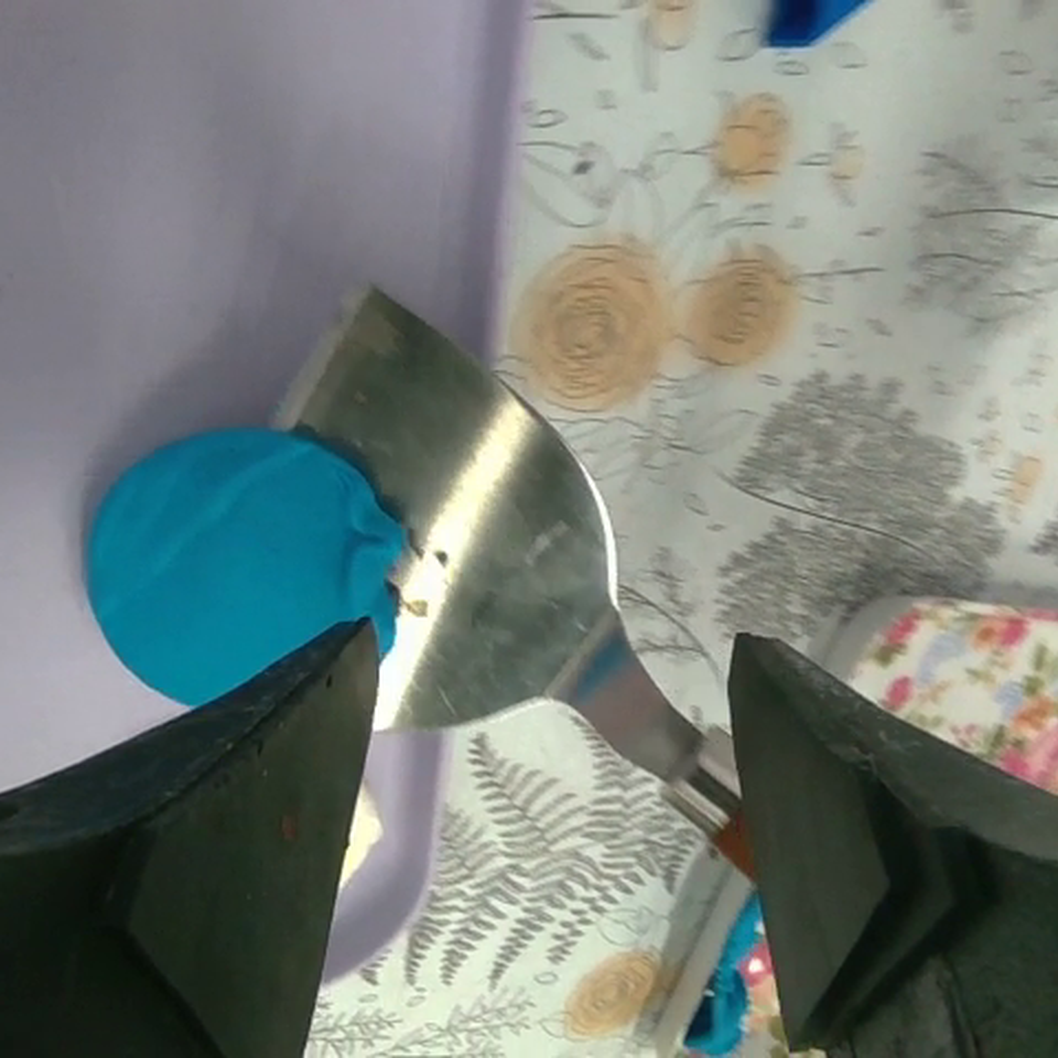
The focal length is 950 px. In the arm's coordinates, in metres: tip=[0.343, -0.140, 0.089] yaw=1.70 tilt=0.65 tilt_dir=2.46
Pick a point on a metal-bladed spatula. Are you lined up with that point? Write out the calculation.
Metal-bladed spatula: at (510, 629)
Spot straight below the gripper: (461, 568)
Offset right in the image: about 0.009 m
Offset up in the image: about -0.014 m
Image right, in the arm's axes = (cos(yaw), sin(yaw)) = (cos(1.70), sin(1.70)) = (-0.129, 0.992)
Image up, in the arm's axes = (-sin(yaw), cos(yaw)) = (-0.992, -0.129)
Move = offset right * image right + offset up * image up = 0.009 * (-0.129, 0.992) + (-0.014) * (-0.992, -0.129) = (0.013, 0.011) m
New position = tip + move = (0.343, -0.140) + (0.013, 0.011) = (0.356, -0.129) m
Length of the move = sqrt(0.013^2 + 0.011^2) = 0.017 m
Lined up (within 0.02 m)? 0.017 < 0.02, so yes
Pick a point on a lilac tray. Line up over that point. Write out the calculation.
Lilac tray: at (386, 891)
Spot straight below the gripper: (461, 568)
Offset right in the image: about -0.009 m
Offset up in the image: about -0.114 m
Image right, in the arm's axes = (cos(yaw), sin(yaw)) = (cos(1.70), sin(1.70)) = (-0.129, 0.992)
Image up, in the arm's axes = (-sin(yaw), cos(yaw)) = (-0.992, -0.129)
Move = offset right * image right + offset up * image up = -0.009 * (-0.129, 0.992) + (-0.114) * (-0.992, -0.129) = (0.114, 0.006) m
New position = tip + move = (0.343, -0.140) + (0.114, 0.006) = (0.457, -0.134) m
Length of the move = sqrt(0.114^2 + 0.006^2) = 0.114 m
Lined up before moving (within 0.02 m)? 0.114 >= 0.02, so no
